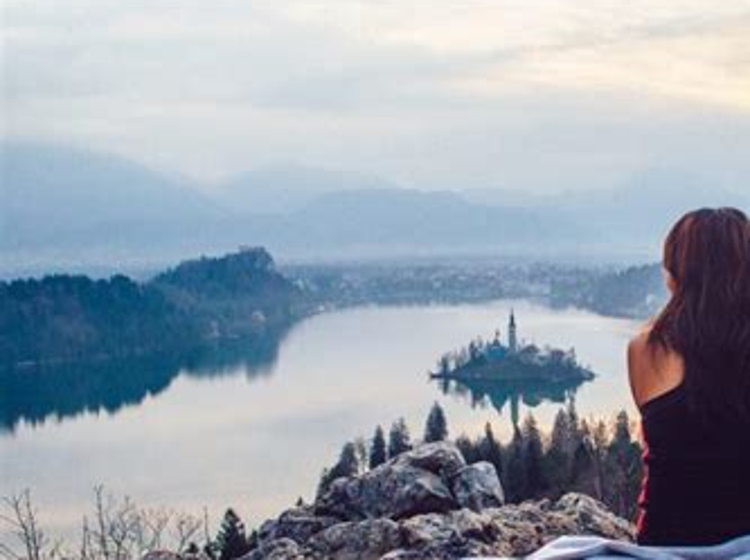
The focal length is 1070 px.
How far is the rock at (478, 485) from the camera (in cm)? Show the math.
Endpoints: (451, 487), (503, 487)
Real size ≈ 18.3 cm
Size in pixels = 503 - 451 = 52 px
Distance = focal length × real size / size in pixels = 1070 × 18.3 / 52 = 376.6 cm
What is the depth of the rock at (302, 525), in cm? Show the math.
Endpoints: (257, 538), (338, 520)
Real size ≈ 28.2 cm
Size in pixels = √((338 - 257)² + (538 - 520)²) = 83 px
Distance = focal length × real size / size in pixels = 1070 × 28.2 / 83 = 363.5 cm
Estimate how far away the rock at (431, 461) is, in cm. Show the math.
Endpoints: (386, 465), (467, 465)
Real size ≈ 29.5 cm
Size in pixels = 467 - 386 = 81 px
Distance = focal length × real size / size in pixels = 1070 × 29.5 / 81 = 389.7 cm
